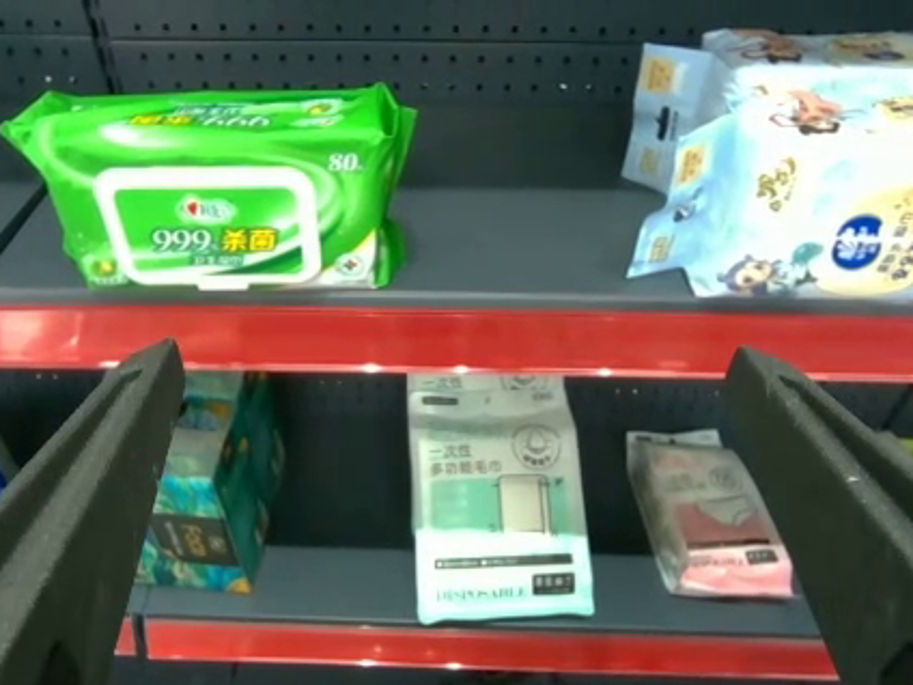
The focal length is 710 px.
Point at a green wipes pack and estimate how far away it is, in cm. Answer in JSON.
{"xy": [222, 186], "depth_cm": 36.4}
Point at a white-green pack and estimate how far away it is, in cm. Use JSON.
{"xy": [500, 530], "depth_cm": 69.4}
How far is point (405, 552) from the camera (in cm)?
74.7
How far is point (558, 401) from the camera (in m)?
0.756
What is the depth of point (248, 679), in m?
1.004
